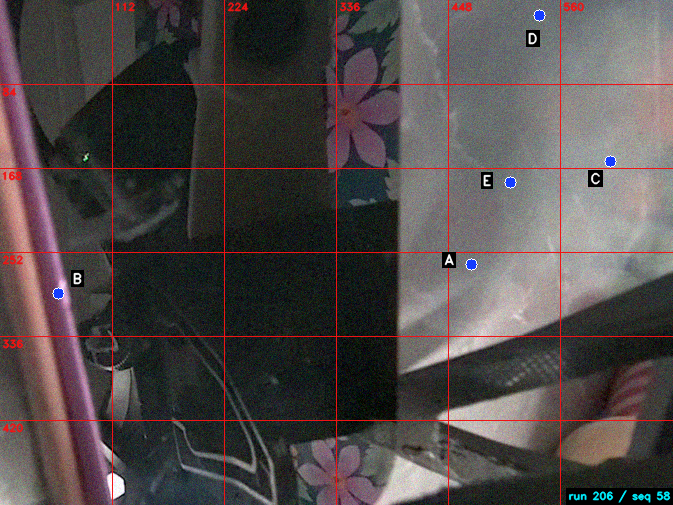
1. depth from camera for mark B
7.3 cm
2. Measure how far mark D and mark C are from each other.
9.9 cm
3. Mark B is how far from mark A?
14.1 cm
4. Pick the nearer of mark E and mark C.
Mark E
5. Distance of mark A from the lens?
19.4 cm
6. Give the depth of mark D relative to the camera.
19.6 cm
